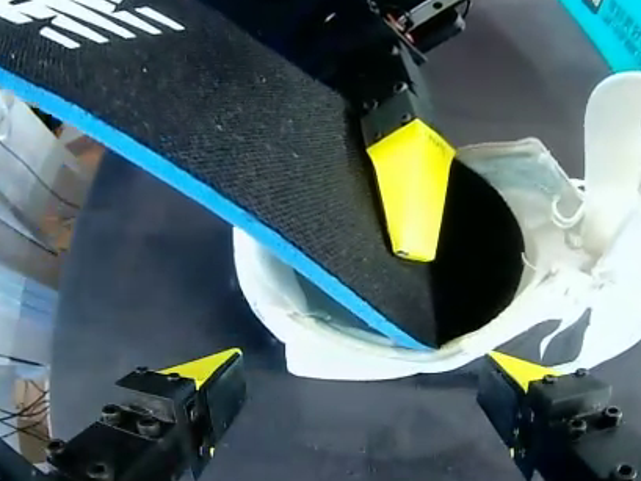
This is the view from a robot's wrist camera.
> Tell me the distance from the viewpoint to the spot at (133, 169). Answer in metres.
0.288 m from the camera.
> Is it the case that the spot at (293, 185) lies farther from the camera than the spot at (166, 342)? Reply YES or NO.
NO
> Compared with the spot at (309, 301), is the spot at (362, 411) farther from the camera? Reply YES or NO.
YES
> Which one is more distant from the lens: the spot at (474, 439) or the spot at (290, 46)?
The spot at (474, 439), it's more distant.
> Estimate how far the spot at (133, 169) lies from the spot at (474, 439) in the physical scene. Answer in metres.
Just about 0.365 m.
